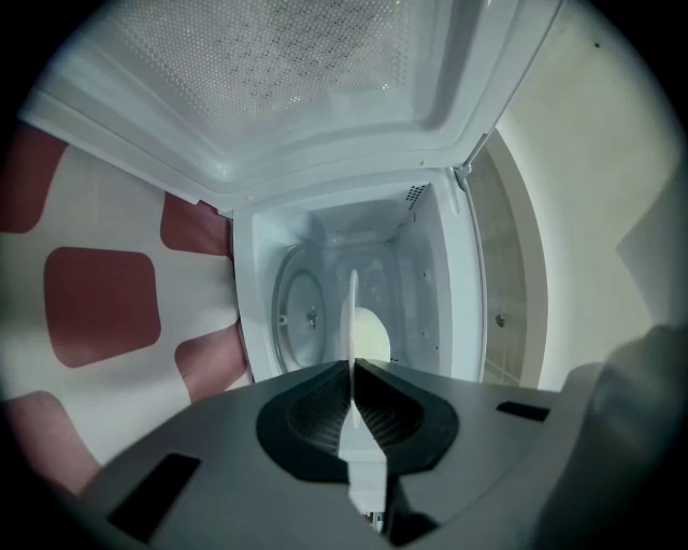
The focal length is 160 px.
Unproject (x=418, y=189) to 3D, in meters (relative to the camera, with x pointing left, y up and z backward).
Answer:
(-0.069, 0.084, -0.135)

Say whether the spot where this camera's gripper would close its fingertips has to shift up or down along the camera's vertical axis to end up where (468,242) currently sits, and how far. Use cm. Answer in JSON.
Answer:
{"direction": "up", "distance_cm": 8.5}

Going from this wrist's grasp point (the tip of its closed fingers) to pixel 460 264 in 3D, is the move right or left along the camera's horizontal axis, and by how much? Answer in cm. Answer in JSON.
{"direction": "right", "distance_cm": 9.1}

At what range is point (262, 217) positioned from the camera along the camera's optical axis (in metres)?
0.157

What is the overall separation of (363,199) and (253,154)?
10.4cm

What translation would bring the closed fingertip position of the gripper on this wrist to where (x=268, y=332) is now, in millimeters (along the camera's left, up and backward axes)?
(87, -2, -41)

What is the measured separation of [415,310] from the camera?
30.6cm

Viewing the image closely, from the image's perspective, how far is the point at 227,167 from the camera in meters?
0.092

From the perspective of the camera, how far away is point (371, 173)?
128 millimetres

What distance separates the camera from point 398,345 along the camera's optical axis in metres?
0.373

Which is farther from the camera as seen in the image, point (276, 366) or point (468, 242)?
point (276, 366)

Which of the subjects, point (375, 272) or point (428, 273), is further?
point (375, 272)

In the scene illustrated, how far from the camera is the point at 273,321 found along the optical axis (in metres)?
0.159

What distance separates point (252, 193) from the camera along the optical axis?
4.85 inches

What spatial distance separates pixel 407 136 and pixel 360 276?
32.1 centimetres

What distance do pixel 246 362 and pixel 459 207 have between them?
0.917 ft

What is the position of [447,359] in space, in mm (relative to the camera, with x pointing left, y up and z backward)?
(-98, -79, -132)

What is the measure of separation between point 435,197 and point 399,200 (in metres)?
0.042

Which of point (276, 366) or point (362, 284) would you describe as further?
point (362, 284)

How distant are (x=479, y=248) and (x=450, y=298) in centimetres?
5.2

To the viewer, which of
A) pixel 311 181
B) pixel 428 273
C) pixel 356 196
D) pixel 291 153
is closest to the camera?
pixel 291 153

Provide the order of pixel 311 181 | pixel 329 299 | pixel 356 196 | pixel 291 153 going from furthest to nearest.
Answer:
pixel 329 299 > pixel 356 196 > pixel 311 181 > pixel 291 153

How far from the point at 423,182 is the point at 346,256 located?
0.278 meters

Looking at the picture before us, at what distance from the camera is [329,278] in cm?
39.6

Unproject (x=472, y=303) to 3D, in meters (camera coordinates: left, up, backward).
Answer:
(-0.112, -0.022, -0.121)

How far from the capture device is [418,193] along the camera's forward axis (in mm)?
143

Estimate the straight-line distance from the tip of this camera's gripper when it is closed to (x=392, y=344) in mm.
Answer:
310
